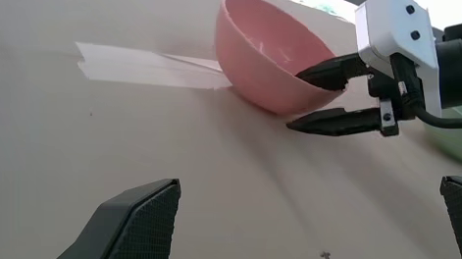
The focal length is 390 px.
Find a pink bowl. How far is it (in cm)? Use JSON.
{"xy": [271, 62], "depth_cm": 30.0}
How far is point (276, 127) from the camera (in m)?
0.341
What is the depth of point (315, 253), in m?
0.232
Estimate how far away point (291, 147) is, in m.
0.323
